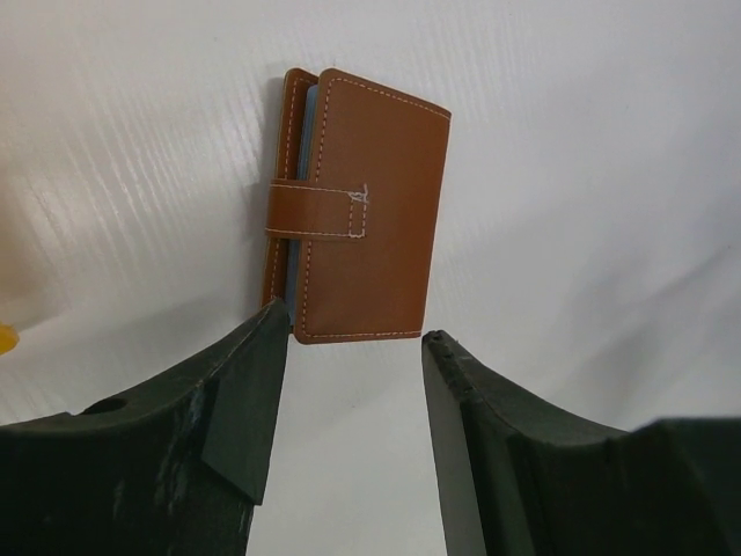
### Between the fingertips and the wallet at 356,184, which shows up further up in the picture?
The wallet at 356,184

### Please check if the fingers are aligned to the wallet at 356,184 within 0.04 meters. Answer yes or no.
Yes

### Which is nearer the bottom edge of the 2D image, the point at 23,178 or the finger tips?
The finger tips

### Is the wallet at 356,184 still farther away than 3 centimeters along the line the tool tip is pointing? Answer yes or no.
Yes

